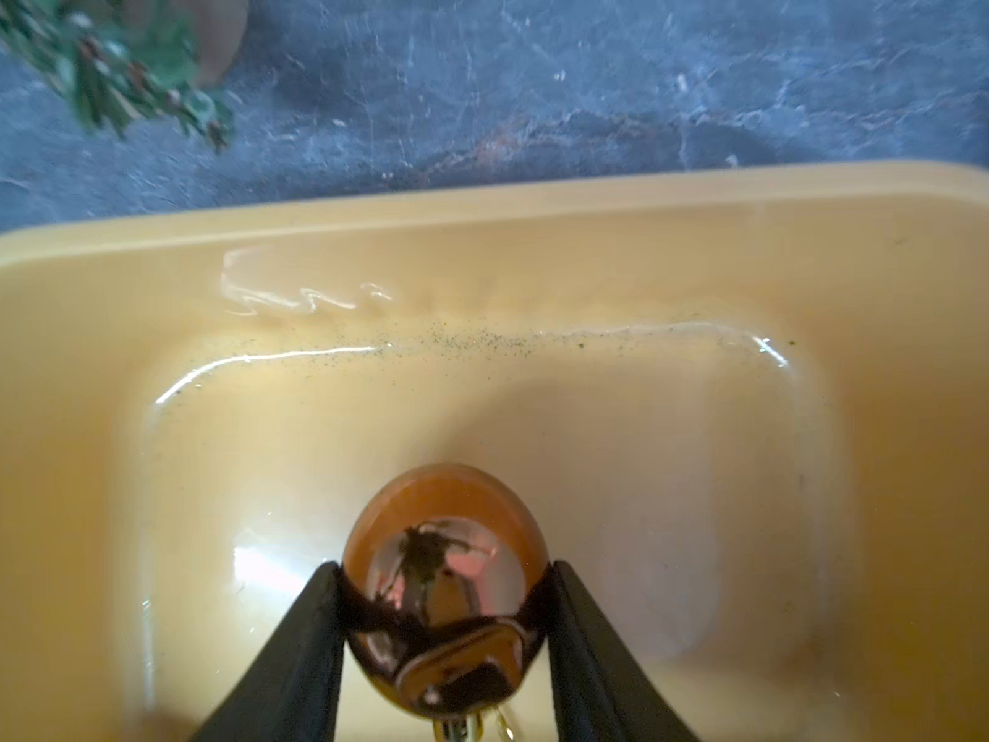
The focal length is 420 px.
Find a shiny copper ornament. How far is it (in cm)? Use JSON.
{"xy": [443, 554], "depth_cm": 7.7}
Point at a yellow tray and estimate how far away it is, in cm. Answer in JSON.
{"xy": [740, 366], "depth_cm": 13.1}
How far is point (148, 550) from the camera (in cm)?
13.0
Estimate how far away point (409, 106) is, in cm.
14.2
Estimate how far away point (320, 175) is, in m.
0.141
